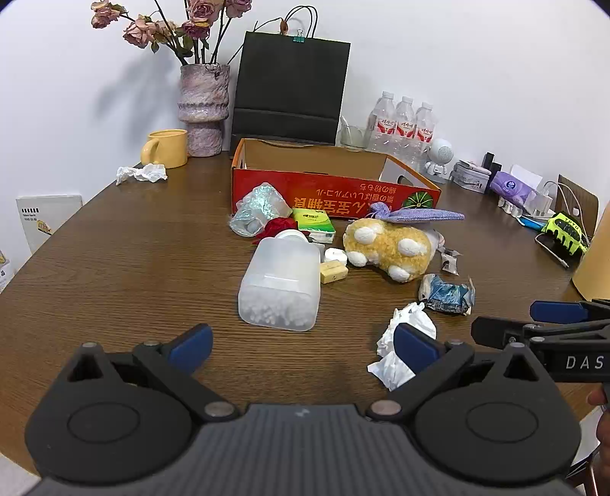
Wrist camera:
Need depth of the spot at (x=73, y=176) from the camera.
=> It's roughly 72.6 cm from the lens.
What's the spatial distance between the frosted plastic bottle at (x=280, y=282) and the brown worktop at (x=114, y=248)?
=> Best guess: 23.4 cm.
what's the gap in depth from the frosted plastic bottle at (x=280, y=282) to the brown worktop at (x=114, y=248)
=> Something like 7.7 cm.
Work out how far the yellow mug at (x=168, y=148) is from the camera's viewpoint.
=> 54.4 cm.
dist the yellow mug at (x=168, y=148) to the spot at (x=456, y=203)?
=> It's about 69.6 cm.
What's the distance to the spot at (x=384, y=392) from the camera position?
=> Around 19.6 cm.
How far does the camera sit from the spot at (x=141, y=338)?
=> The camera is 20.6 cm from the spot at (x=141, y=338).
